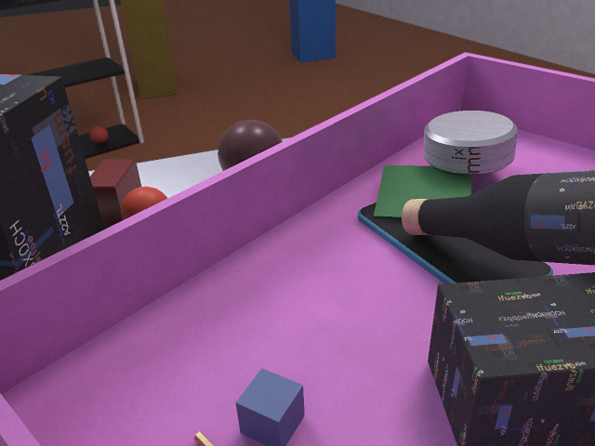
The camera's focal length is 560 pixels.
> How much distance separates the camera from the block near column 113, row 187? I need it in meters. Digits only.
0.50
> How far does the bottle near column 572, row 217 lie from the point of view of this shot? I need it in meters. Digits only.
0.33
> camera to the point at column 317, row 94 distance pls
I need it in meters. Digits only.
2.72
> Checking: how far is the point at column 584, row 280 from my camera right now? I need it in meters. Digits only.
0.33
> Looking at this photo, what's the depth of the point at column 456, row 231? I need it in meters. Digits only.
0.42
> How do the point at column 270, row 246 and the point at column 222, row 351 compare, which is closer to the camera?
point at column 222, row 351
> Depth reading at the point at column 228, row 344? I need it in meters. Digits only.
0.39
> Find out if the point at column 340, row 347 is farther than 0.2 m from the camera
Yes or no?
Yes
